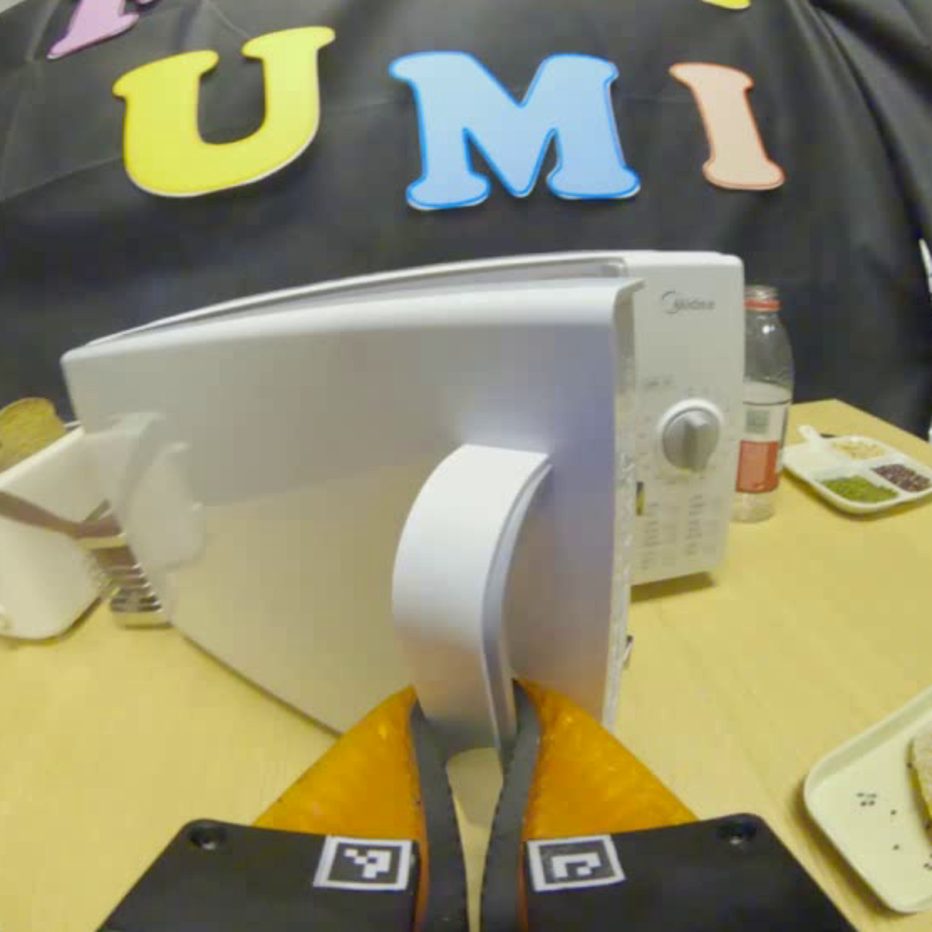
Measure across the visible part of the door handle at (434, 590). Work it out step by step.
Actual span ~ 2.4 cm
Edge pixels: (392, 585), (505, 601)
Span in pixels = sqrt((505 - 392)**2 + (601 - 585)**2) = 114 px
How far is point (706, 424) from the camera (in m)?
0.312
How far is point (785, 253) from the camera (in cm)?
81.5
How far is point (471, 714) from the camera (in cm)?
11.3
